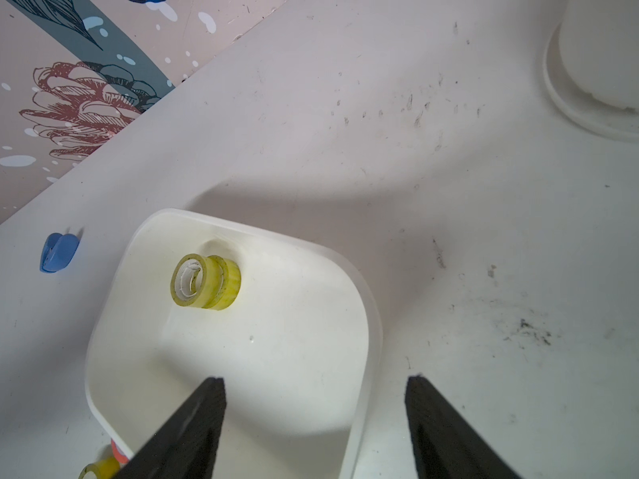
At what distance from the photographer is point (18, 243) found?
0.521 metres

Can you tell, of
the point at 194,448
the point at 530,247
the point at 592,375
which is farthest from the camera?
the point at 530,247

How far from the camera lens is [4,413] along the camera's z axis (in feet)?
1.253

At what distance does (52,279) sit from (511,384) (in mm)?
610

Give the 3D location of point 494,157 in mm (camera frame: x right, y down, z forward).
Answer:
(128, -57, 201)

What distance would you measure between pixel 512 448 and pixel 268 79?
384mm

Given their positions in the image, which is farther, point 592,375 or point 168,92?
point 168,92

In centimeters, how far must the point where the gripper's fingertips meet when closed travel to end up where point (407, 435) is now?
12.3

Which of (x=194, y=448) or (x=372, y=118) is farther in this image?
(x=372, y=118)

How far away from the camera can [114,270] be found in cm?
36.1

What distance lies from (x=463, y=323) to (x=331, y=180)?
0.499 feet

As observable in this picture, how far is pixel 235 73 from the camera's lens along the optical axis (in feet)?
1.191

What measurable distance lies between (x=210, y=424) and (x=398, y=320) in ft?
0.483

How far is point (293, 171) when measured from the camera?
27.6 centimetres

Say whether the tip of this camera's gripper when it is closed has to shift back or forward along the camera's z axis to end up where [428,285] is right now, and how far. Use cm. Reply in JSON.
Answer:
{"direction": "forward", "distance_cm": 10.1}

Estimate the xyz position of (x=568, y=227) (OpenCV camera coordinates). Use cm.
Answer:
(15.6, -0.7, 17.3)

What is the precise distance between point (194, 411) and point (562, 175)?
23.8cm

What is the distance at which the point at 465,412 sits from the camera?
170mm

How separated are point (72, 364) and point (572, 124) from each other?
22.46 inches

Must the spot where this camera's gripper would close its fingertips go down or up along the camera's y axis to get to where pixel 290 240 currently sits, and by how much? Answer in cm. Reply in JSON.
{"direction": "up", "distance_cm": 4.9}

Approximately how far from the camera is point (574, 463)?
14.6cm

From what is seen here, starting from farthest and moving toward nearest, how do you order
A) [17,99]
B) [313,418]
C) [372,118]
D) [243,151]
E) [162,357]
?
[17,99] > [243,151] > [162,357] > [372,118] > [313,418]

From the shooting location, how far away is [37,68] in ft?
1.327

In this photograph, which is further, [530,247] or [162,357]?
[162,357]

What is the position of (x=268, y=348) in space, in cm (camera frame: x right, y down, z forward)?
(-4.4, 8.8, 23.3)

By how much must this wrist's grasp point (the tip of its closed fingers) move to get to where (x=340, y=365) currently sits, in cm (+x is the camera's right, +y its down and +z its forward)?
(1.8, 3.9, 10.9)

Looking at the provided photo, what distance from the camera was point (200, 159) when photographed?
34.6 cm
